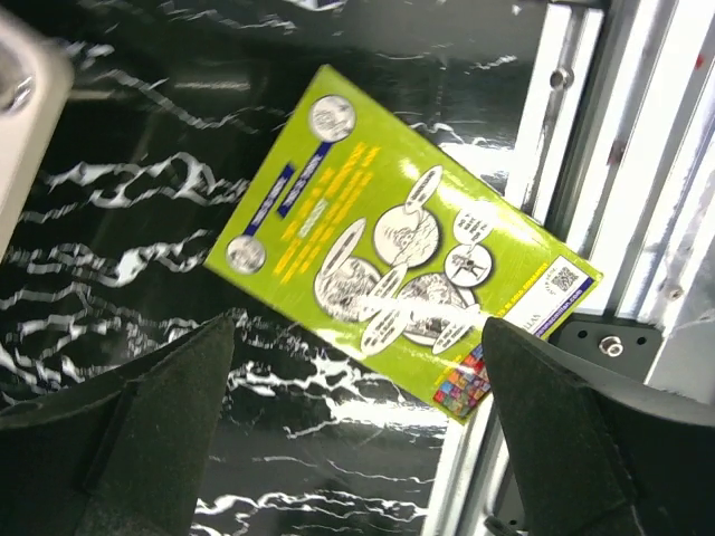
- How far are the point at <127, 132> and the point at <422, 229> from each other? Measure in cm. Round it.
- 18 cm
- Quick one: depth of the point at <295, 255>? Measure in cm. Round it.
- 25 cm
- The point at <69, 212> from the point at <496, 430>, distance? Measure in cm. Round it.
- 33 cm
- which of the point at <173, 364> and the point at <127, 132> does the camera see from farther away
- The point at <127, 132>
